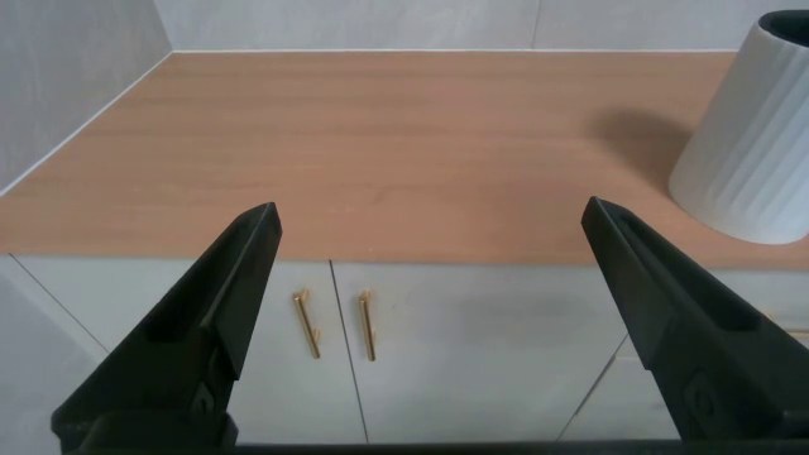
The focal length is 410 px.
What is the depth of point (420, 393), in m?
0.771
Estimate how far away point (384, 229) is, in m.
0.472
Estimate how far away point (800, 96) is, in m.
0.357
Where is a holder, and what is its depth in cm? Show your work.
Pixel: (746, 139)
Edges: (738, 51), (738, 238)
Apparent size = 238 - 51 = 187 px
True size: about 19.6 cm
Distance from the camera = focal length * true size / apparent size = 410 * 19.6 / 187 = 43.0 cm
